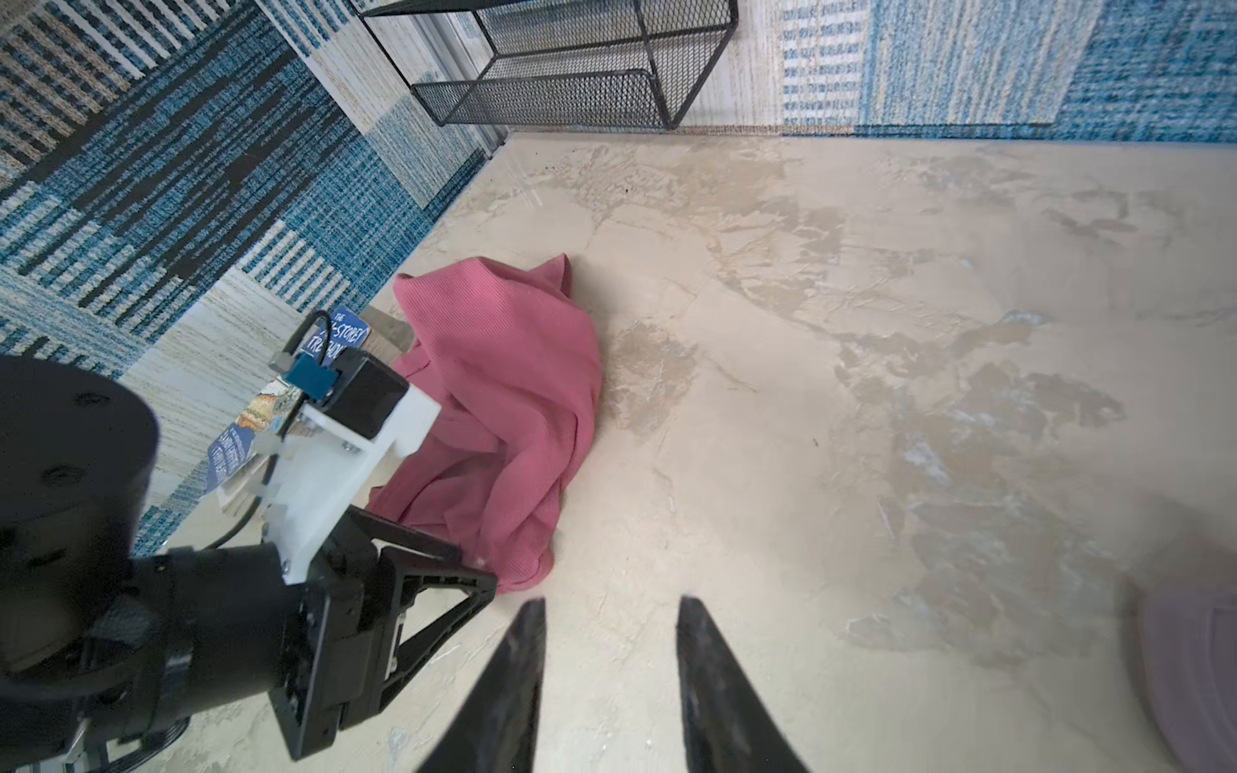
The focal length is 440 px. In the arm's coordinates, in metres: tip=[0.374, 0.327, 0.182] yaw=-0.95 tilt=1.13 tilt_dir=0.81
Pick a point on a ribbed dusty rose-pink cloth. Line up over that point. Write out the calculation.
Ribbed dusty rose-pink cloth: pixel (504, 358)
Spot straight below the gripper: (726, 677)
Offset right in the image ≈ -0.103 m
Offset up in the image ≈ 0.161 m
Image right, in the arm's axes = (cos(yaw), sin(yaw)) = (cos(-0.95), sin(-0.95)) = (0.582, -0.813)
Image up, in the arm's axes = (-sin(yaw), cos(yaw)) = (0.813, 0.582)
Move = offset right × image right + offset up × image up = -0.103 × (0.582, -0.813) + 0.161 × (0.813, 0.582) = (0.071, 0.177) m
Target = tip + move = (0.374, 0.327) + (0.071, 0.177) = (0.445, 0.504) m
Length of the move = √(0.071² + 0.177²) = 0.191 m
Already lined up (within 0.02 m)? 0.191 ≥ 0.02, so no
